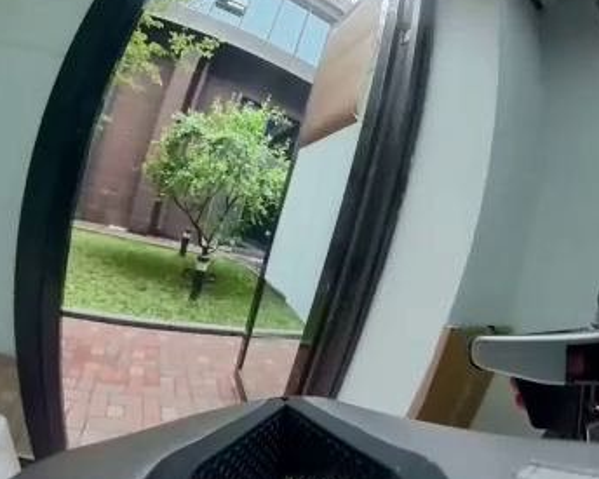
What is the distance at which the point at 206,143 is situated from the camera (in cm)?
328.2

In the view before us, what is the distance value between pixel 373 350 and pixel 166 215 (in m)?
6.621

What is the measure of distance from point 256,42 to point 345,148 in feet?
23.985

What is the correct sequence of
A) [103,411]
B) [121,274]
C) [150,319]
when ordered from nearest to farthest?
[103,411]
[150,319]
[121,274]

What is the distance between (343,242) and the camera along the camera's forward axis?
880 mm

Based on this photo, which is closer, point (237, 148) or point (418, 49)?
point (418, 49)

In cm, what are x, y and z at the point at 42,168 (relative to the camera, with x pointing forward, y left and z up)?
(35.5, 47.8, 14.3)

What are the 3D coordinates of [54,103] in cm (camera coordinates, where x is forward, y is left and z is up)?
(34.5, 45.4, 26.7)

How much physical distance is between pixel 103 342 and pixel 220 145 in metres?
2.639

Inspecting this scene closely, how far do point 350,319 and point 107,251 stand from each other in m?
4.151

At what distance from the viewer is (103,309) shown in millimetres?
1893

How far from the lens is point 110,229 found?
535.3 centimetres

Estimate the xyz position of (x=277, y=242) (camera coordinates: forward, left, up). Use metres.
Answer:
(1.474, 0.122, -0.019)

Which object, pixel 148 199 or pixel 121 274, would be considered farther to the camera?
pixel 148 199

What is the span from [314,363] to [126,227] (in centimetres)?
665.5

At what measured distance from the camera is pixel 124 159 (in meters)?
5.602

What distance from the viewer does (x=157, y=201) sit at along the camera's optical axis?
607.2cm

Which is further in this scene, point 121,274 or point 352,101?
point 121,274

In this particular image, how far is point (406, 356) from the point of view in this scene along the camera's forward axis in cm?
71.4

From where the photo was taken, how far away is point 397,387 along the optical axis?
704 millimetres

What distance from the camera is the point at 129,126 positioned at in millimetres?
5521

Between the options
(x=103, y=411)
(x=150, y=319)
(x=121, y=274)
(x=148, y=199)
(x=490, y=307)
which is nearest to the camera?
(x=490, y=307)

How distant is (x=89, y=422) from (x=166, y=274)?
278.0cm
